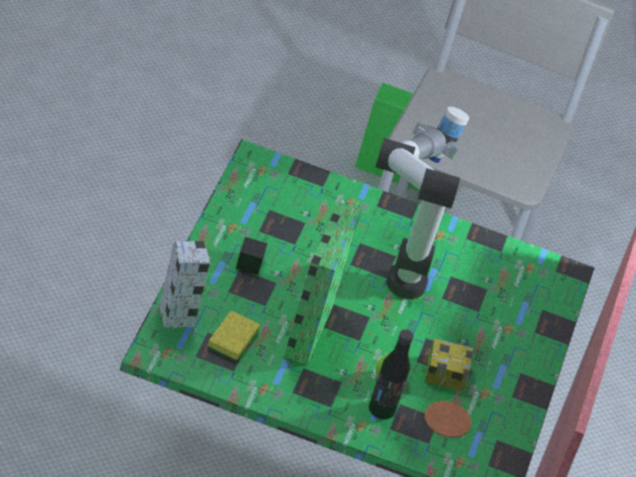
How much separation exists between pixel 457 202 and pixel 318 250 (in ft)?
6.65

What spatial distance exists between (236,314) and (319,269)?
0.30 meters

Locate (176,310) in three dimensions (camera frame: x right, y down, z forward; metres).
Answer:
(-0.303, 0.154, 5.237)

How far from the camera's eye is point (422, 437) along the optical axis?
518.8cm

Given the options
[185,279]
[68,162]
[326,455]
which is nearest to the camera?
[185,279]

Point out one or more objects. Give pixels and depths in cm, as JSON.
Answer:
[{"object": "block", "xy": [251, 255], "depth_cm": 541.1}, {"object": "box", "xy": [184, 283], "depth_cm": 518.3}]

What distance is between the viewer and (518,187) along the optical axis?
21.249 ft

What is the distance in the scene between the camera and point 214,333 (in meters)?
5.25

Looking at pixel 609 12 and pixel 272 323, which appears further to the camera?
pixel 609 12

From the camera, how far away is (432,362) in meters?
5.28

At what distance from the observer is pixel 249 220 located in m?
5.57

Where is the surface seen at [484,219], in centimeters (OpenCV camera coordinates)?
(48.1, -5.6, 706.5)

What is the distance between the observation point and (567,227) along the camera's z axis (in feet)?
23.35

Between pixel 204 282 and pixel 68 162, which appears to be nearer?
pixel 204 282

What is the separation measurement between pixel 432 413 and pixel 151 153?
197.7 centimetres

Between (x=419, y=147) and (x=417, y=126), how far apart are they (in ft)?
0.49

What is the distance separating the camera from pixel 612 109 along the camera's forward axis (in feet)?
24.82

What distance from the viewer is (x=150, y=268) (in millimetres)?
6631
